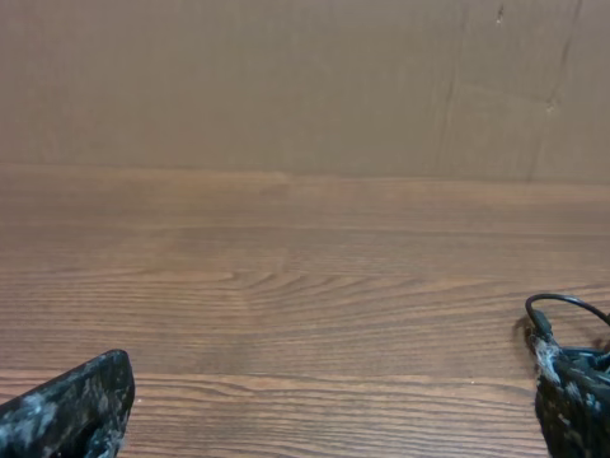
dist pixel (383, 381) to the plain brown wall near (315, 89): 405 mm
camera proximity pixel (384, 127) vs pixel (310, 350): pixel (310, 350)
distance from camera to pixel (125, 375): 94 mm
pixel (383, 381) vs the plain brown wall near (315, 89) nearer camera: pixel (383, 381)
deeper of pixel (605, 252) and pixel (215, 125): pixel (215, 125)
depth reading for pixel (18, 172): 626 mm
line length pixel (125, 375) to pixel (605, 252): 501 mm
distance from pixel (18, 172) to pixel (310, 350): 542 mm
